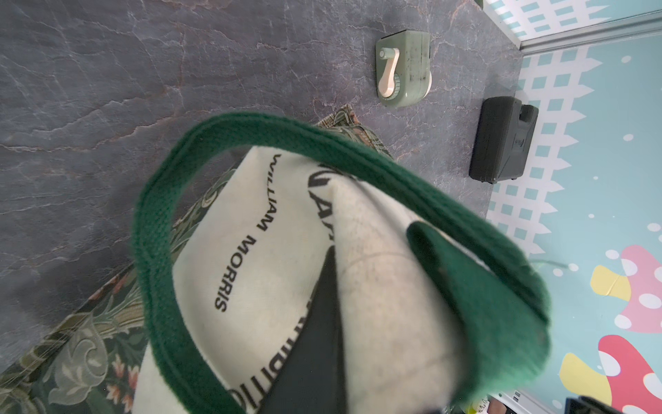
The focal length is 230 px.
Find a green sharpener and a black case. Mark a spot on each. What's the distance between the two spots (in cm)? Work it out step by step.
Green sharpener: at (403, 49), depth ~ 35.2 cm
Black case: at (507, 122), depth ~ 58.5 cm
Difference across the image ~ 33.3 cm
Depth difference = 58.5 - 35.2 = 23.3 cm
Total distance = sqrt(difference across the image**2 + depth difference**2) = sqrt(33.3**2 + 23.3**2) = 40.6 cm
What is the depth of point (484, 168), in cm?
62.7
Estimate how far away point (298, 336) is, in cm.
6.1
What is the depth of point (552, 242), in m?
0.740
